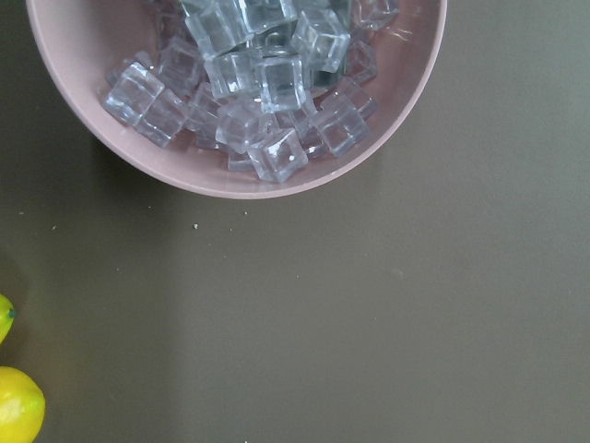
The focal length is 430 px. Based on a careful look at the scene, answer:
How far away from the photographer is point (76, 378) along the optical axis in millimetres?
323

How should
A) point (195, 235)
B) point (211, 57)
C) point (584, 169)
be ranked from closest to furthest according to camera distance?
point (211, 57)
point (195, 235)
point (584, 169)

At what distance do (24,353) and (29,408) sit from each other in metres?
0.052

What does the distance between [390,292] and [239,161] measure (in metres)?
0.163

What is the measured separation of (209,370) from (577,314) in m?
0.307

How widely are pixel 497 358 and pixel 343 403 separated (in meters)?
0.134

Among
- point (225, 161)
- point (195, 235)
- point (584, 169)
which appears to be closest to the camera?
point (225, 161)

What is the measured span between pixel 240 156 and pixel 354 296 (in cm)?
14.8

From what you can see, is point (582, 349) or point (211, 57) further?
point (582, 349)

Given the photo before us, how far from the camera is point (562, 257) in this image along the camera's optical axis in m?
0.347

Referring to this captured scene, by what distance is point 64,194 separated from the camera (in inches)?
11.88

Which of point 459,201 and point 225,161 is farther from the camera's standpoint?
point 459,201

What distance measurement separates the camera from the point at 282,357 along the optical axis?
33.7 centimetres

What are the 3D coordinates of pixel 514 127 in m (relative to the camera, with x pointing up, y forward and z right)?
(0.071, 0.327, 0.169)

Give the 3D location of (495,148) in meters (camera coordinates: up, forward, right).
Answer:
(0.055, 0.328, 0.155)

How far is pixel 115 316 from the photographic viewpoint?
319 mm

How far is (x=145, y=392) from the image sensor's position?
1.082ft

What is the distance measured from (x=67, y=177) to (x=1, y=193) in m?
0.047

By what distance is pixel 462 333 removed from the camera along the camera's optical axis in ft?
1.143

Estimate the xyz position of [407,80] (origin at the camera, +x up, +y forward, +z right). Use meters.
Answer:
(0.077, 0.235, 0.062)

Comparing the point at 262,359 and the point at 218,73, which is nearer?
the point at 218,73

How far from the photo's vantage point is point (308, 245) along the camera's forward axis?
32.5 cm

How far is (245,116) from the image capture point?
0.761ft
